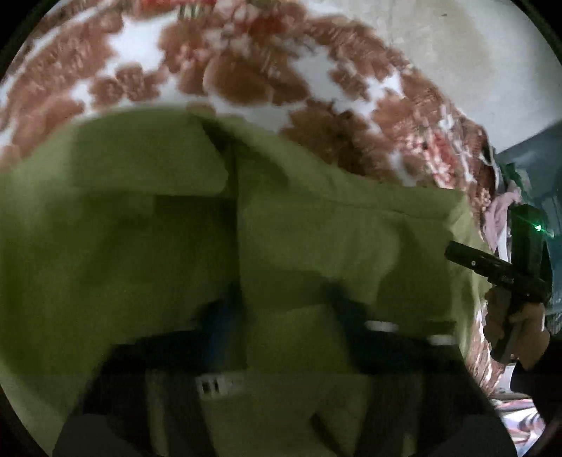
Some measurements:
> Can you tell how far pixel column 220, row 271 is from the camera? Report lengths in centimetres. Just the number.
13.2
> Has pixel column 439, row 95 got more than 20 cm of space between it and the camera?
Yes.
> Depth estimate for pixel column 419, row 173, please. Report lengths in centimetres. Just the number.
33.8
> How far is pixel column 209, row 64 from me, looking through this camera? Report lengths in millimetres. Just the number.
176
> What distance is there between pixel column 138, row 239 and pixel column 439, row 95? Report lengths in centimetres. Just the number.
70.0
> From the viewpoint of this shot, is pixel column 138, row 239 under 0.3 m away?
Yes.
